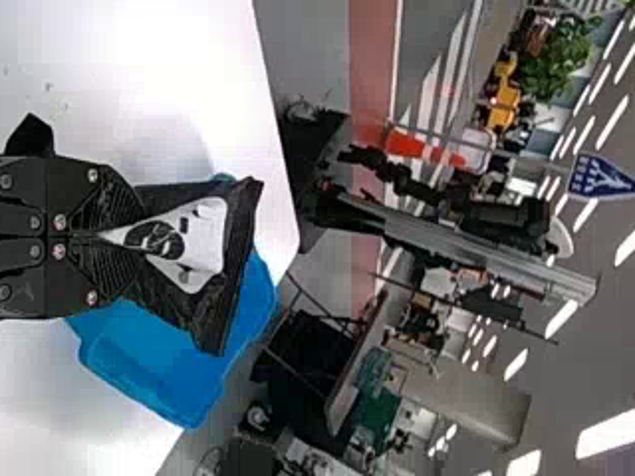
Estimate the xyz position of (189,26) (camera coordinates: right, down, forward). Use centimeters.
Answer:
(-13.0, -21.5, 42.4)

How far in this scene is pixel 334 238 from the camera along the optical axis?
12.726 feet

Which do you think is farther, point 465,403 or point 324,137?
point 465,403

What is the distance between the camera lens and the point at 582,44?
400.61 inches

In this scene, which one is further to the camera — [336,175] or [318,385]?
[318,385]

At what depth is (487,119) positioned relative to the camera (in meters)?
8.670

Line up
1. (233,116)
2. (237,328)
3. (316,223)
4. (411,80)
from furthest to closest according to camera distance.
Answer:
1. (411,80)
2. (316,223)
3. (237,328)
4. (233,116)

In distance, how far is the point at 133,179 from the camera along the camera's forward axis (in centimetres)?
42.6

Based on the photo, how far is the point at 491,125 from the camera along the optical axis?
872.3 cm

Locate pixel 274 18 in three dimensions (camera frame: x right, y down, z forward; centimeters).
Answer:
(-18.9, -95.8, 185.2)

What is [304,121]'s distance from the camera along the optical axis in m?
2.089

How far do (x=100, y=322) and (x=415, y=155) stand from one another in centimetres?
397.2

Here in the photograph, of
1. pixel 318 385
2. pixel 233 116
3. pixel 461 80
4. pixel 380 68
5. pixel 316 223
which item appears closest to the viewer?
pixel 233 116

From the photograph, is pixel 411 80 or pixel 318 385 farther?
pixel 411 80

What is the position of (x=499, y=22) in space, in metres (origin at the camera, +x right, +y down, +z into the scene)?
(3.181, -3.807, 7.813)

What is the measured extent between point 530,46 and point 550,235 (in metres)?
10.021

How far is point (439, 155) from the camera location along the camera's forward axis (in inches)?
163.05

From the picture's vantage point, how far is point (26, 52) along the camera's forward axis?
29.1cm

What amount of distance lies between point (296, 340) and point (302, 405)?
51.0cm

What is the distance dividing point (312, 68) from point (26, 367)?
220.9 cm

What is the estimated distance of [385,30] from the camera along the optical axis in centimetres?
315.1

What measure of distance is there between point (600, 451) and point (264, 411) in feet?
9.950

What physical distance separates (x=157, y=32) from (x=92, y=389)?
1.302 ft
